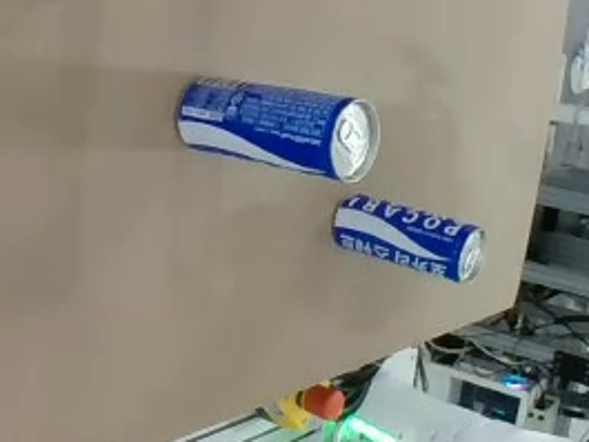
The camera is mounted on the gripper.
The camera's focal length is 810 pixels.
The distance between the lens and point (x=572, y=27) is 3723 mm.
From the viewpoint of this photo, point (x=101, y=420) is 547 mm away.
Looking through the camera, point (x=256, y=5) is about 587 mm away.
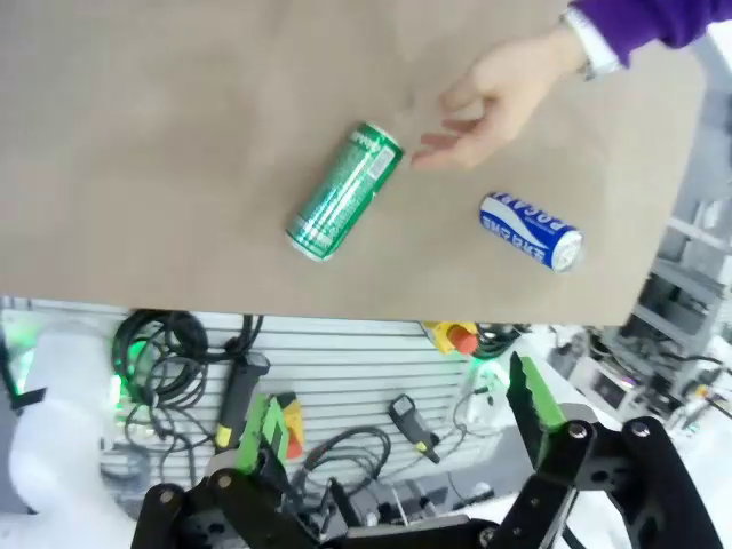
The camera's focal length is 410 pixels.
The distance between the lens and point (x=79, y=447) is 347 mm.
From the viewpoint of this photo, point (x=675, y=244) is 2613 mm away.
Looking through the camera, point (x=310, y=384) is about 689 mm away.
